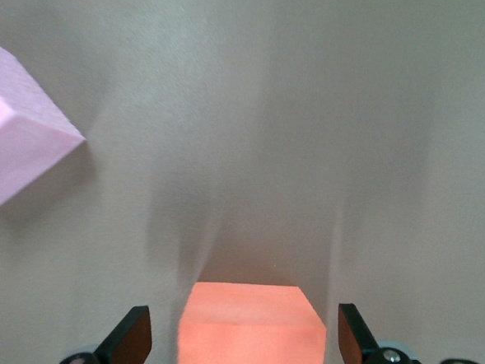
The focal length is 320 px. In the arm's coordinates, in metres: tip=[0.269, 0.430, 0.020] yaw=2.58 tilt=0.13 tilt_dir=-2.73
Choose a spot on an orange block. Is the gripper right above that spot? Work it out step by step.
Orange block: at (251, 337)
Spot straight below the gripper: (244, 310)
Gap right in the picture ≈ 0.002 m
Gap up in the picture ≈ 0.004 m
Picture right, in the arm's axes = (cos(yaw), sin(yaw)) = (cos(2.58), sin(2.58)) = (-0.846, 0.533)
Picture up, in the arm's axes = (-sin(yaw), cos(yaw)) = (-0.533, -0.846)
Move = gap right × picture right + gap up × picture up = 0.002 × (-0.846, 0.533) + 0.004 × (-0.533, -0.846) = (-0.004, -0.002) m
Goal = tip + move = (0.269, 0.430) + (-0.004, -0.002) = (0.265, 0.428) m
Distance to move = √((-0.004)² + (-0.002)²) = 0.004 m
Lined up (within 0.02 m)? 0.004 < 0.02, so yes
